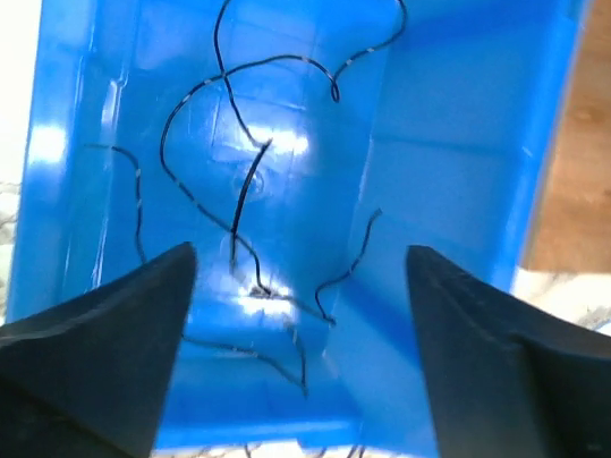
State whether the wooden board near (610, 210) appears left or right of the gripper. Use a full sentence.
To line up with the wooden board, the gripper must shift right.
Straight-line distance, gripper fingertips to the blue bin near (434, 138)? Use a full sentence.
Measured at the fingertips, my distance to the blue bin is 86 millimeters.
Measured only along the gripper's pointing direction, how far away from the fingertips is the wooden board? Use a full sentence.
The wooden board lies ahead of the gripper tips, along the gripper axis, by 113 millimeters.
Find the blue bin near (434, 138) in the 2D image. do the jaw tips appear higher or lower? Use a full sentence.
The jaw tips are lower in the 2D image.
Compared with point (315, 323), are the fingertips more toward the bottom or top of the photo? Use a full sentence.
The fingertips are closer to the top edge than point (315, 323).
